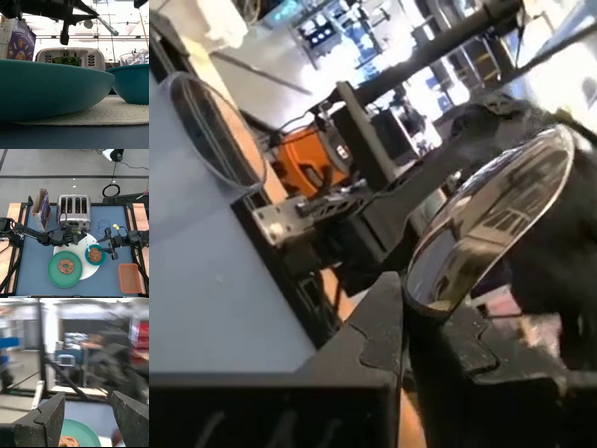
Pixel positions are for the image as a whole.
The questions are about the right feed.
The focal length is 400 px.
1. Left or right of the gripper: the metal spoon near x=494, y=217? Reply in plain English.
I'm going with right.
2. Estimate the camera's range to the metal spoon near x=494, y=217. Reply in plain English.
3.2 inches.
3. camera image wise should i go up or down to be aiming at the metal spoon near x=494, y=217
Reply in plain English.
Shift up.
